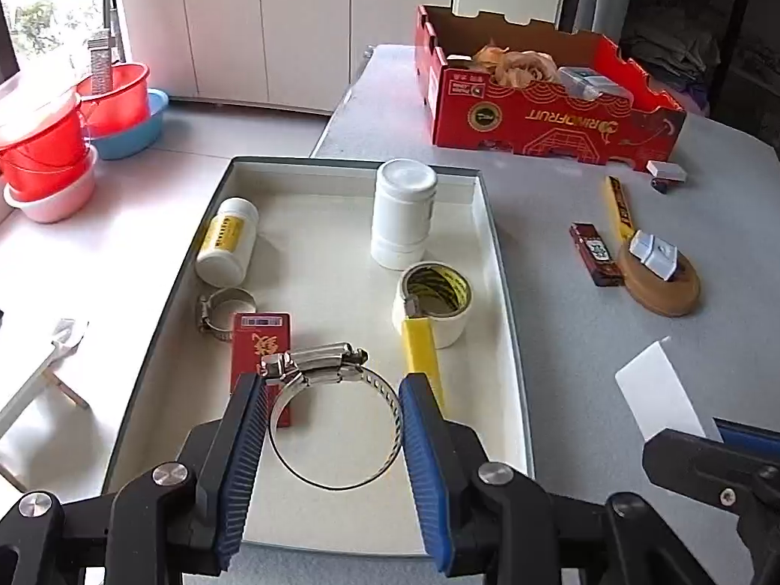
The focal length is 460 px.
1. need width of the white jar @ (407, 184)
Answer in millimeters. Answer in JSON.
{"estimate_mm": 38}
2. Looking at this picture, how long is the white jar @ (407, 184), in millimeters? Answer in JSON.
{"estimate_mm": 77}
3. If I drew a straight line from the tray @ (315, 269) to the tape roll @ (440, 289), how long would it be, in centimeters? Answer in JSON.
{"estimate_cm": 8.9}
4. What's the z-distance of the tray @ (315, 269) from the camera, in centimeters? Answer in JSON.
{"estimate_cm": 32.5}
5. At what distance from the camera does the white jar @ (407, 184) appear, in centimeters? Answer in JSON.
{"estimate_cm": 27.9}
